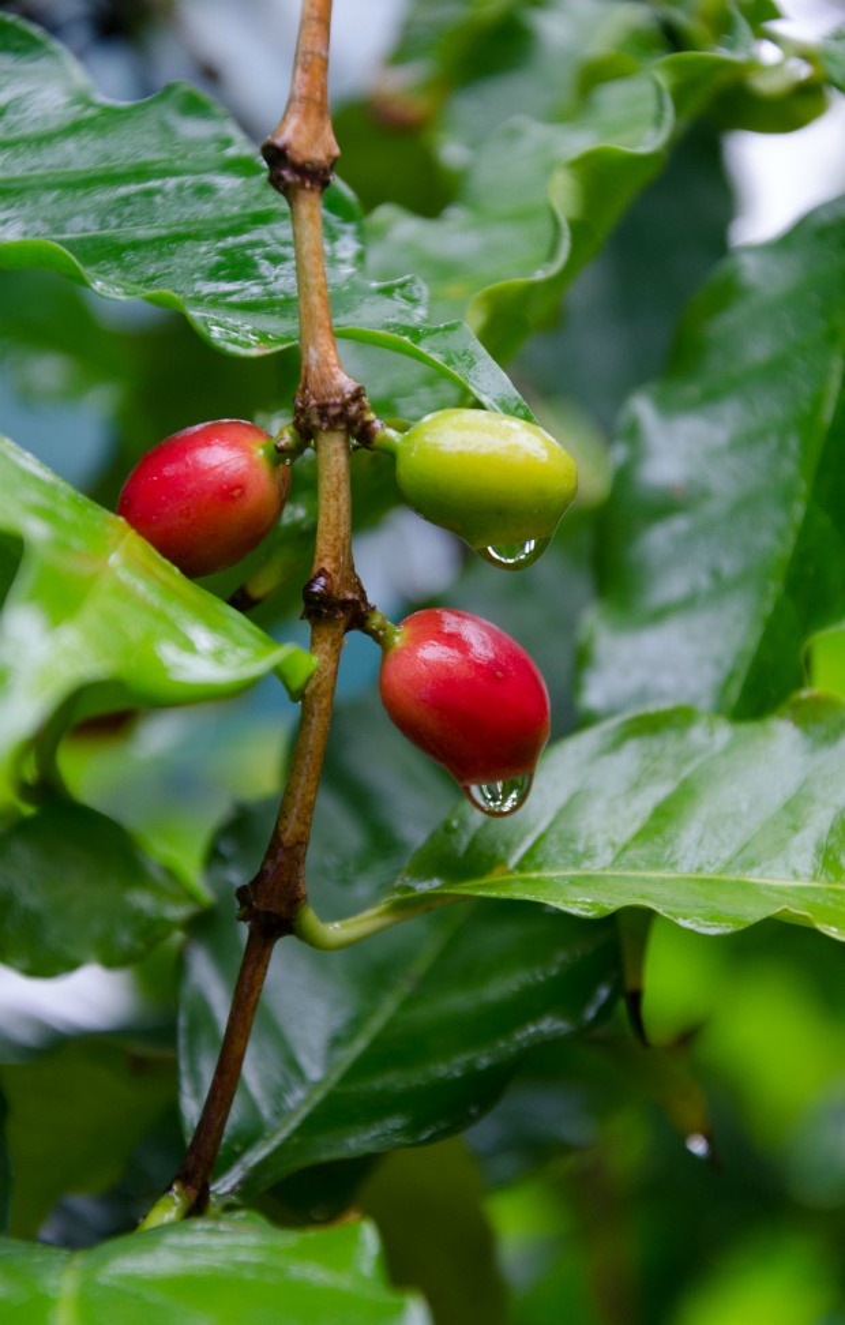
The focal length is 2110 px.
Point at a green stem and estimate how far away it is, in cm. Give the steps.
Pixel: (364, 920)
Endpoints: (296, 935), (470, 897)
Size in pixels = √((470 − 296)² + (935 − 897)²) = 178 px
Physical size ≈ 1.6 cm
Distance = focal length × physical size / size in pixels = 2110 × 1.6 / 178 = 19.0 cm
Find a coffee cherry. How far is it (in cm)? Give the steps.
Pixel: (466, 701)
Endpoints: (409, 616), (526, 794)
Size in pixels = √((526 − 409)² + (794 − 616)²) = 213 px
Physical size ≈ 1.7 cm
Distance = focal length × physical size / size in pixels = 2110 × 1.7 / 213 = 16.8 cm
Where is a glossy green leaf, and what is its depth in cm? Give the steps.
Pixel: (380, 990)
Endpoints: (246, 1190), (450, 785)
Size in pixels = √((450 − 246)² + (1190 − 785)²) = 453 px
Physical size ≈ 4.6 cm
Distance = focal length × physical size / size in pixels = 2110 × 4.6 / 453 = 21.4 cm
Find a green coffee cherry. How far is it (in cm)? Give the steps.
Pixel: (485, 480)
Endpoints: (382, 434), (559, 515)
Size in pixels = √((559 − 382)² + (515 − 434)²) = 195 px
Physical size ≈ 1.5 cm
Distance = focal length × physical size / size in pixels = 2110 × 1.5 / 195 = 16.2 cm
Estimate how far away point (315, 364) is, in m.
0.170
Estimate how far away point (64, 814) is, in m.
0.206
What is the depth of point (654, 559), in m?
0.231
